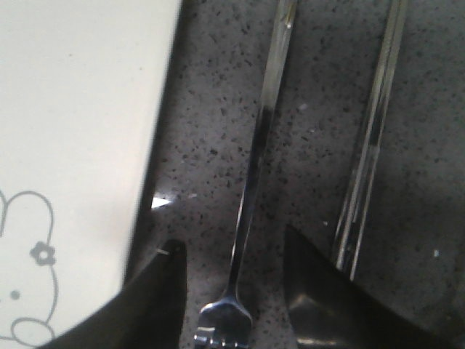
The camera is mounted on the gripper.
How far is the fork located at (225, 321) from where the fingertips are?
It measures 0.067 meters.
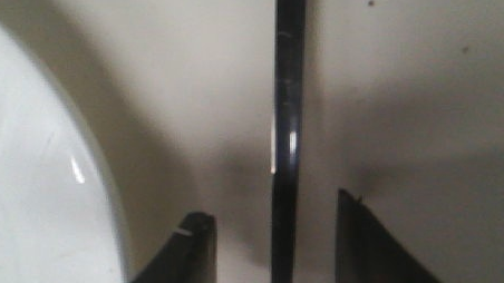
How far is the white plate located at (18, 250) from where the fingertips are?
It measures 0.080 meters.
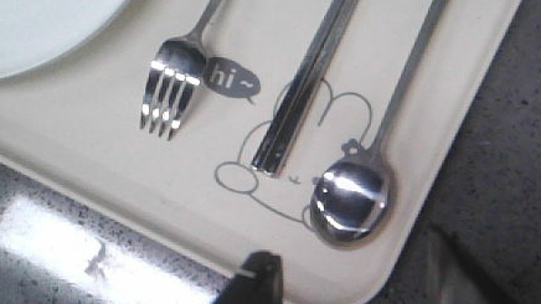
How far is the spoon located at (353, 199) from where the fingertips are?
It measures 0.172 meters.
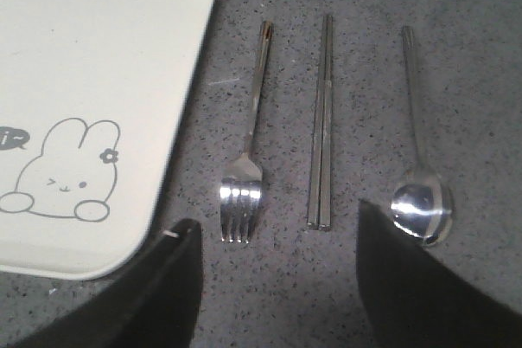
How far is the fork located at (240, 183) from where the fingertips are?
It measures 0.152 meters.
